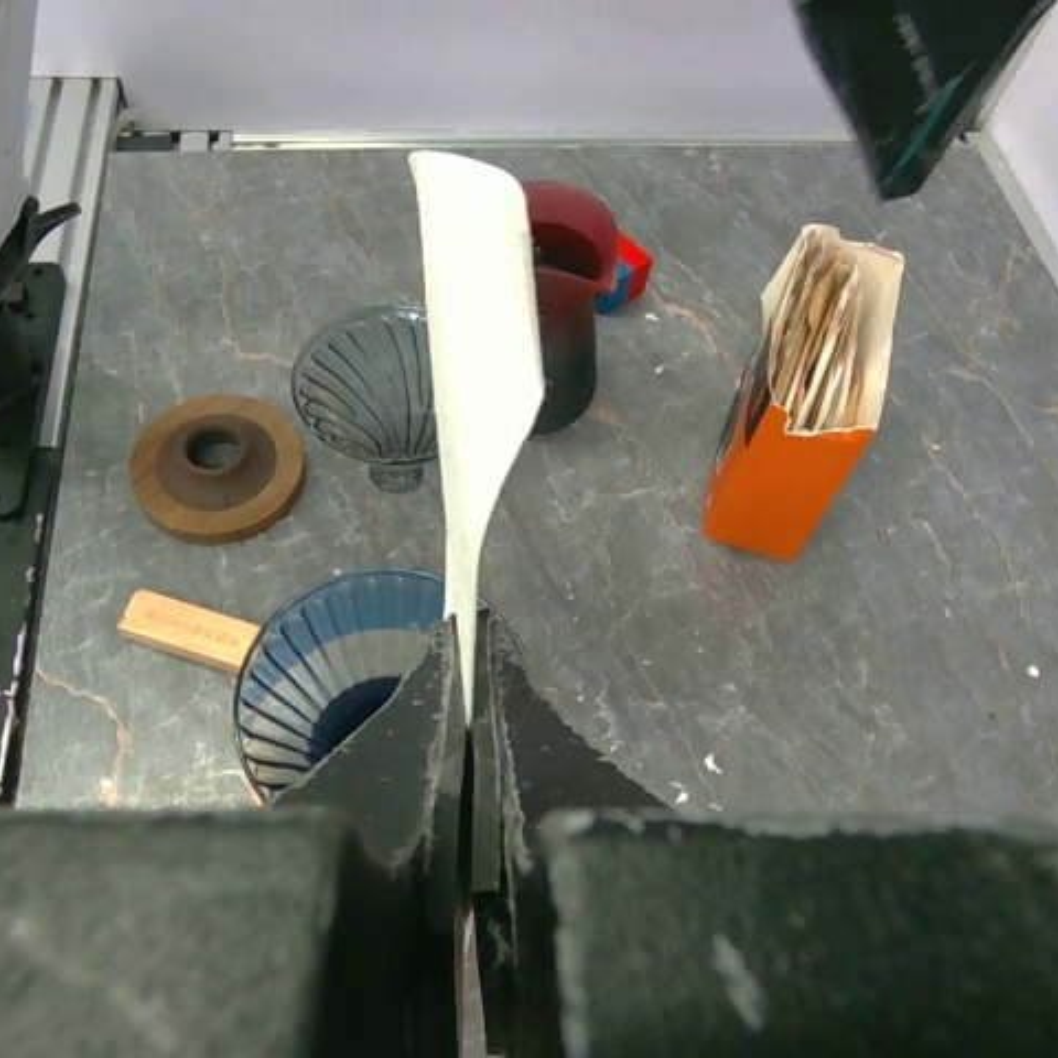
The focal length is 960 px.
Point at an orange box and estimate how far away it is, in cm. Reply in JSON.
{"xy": [794, 439], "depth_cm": 46.8}
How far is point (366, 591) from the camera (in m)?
0.326
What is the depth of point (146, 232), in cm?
67.0
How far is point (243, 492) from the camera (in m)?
0.548
